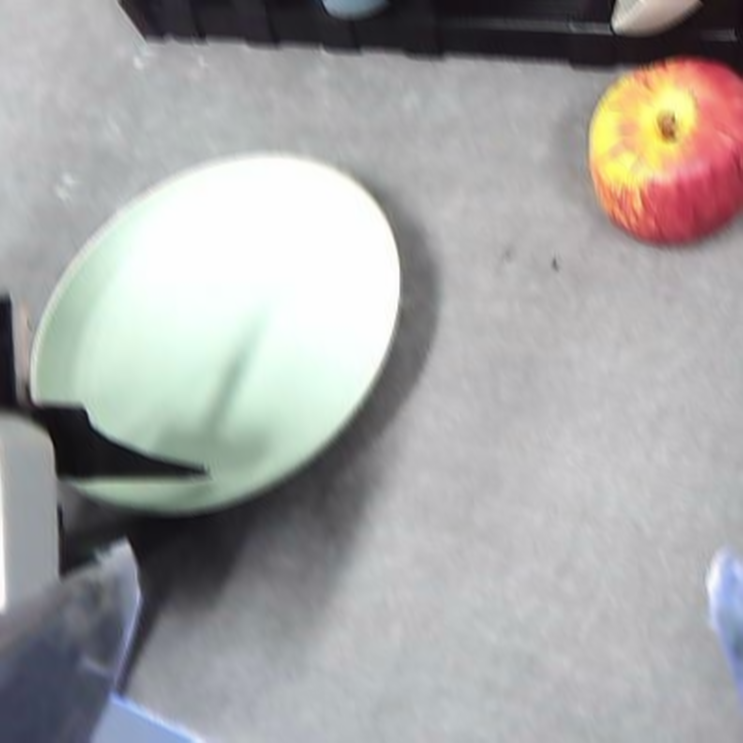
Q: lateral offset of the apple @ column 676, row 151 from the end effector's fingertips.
Right: 0.098 metres
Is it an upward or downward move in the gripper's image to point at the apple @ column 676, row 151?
Up
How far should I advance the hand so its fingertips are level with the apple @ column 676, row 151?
0.232 metres
